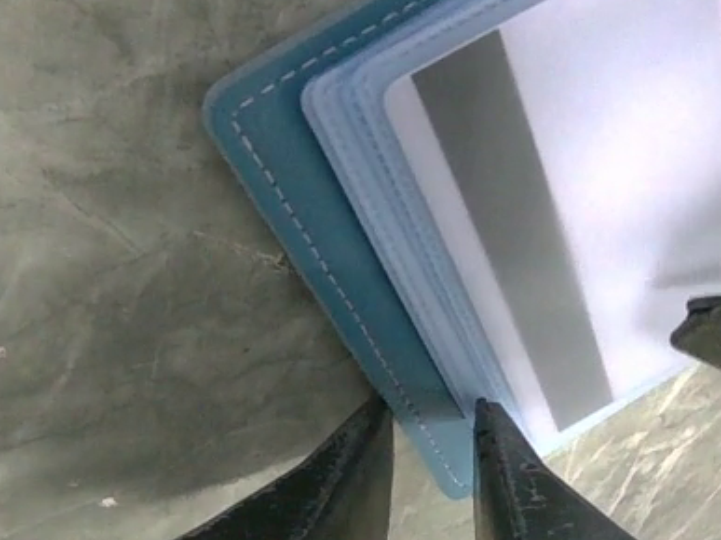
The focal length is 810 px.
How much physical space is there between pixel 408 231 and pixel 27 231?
50 millimetres

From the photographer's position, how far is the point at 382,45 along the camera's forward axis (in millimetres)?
105

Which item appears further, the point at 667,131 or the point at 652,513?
the point at 652,513

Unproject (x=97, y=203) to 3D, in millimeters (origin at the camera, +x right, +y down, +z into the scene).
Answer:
(-33, -8, 109)

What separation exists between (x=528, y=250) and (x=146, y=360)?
0.061m

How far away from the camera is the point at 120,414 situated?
0.129m

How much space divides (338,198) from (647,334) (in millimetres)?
67

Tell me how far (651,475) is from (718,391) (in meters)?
0.029

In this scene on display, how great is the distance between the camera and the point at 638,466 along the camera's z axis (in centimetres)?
19.9

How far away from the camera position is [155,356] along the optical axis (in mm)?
125

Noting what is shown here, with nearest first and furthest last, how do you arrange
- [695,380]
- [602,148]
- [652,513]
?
1. [602,148]
2. [695,380]
3. [652,513]

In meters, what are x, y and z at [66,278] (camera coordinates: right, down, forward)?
(-0.039, 0.001, 0.113)

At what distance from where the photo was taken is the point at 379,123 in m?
0.107

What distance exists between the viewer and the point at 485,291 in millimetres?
127

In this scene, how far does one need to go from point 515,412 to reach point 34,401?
0.260 ft

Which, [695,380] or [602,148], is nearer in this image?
[602,148]

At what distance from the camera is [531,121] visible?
4.43 inches

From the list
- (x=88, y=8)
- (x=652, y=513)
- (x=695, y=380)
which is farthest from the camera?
(x=652, y=513)

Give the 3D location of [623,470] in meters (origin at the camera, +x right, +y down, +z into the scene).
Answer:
(0.067, 0.051, 0.196)

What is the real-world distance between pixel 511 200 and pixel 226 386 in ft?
0.180

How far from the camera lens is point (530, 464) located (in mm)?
103

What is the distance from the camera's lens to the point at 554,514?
86 mm

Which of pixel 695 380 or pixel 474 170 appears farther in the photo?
pixel 695 380
